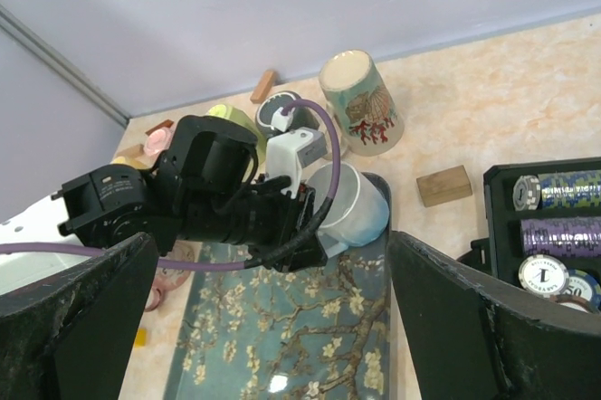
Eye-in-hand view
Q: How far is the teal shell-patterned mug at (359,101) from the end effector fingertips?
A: 404 mm
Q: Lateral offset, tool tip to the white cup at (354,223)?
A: right 90 mm
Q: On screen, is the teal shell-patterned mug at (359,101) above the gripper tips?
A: yes
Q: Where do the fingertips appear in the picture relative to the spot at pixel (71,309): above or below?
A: above
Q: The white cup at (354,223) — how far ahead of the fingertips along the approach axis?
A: 184 mm
